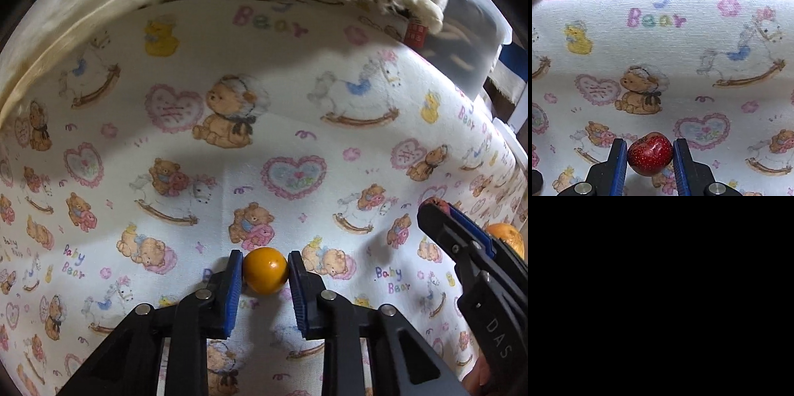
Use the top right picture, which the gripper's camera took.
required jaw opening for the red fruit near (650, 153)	2.5cm
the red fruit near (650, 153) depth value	11.2cm
